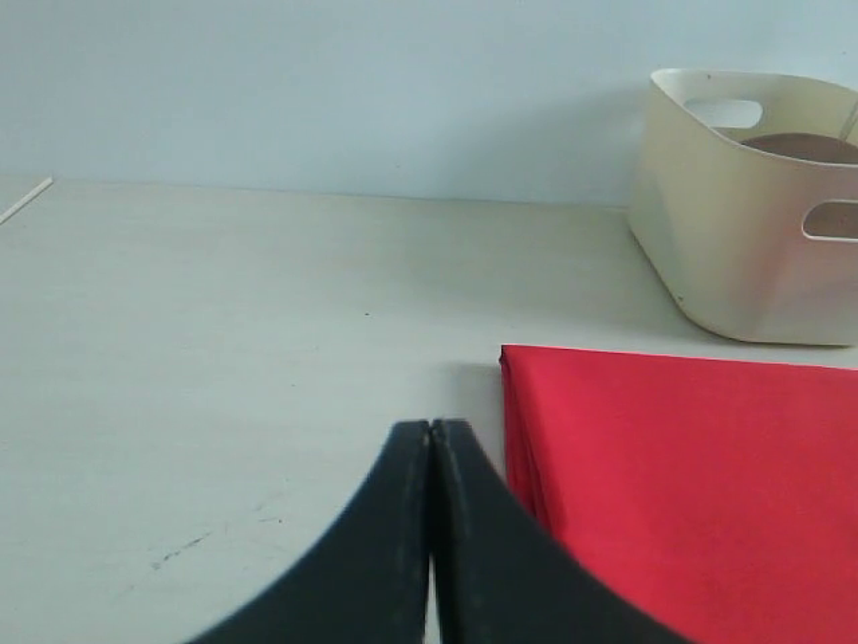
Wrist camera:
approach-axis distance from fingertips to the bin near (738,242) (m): 0.331
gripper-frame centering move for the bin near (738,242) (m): 0.208 right, 0.054 down
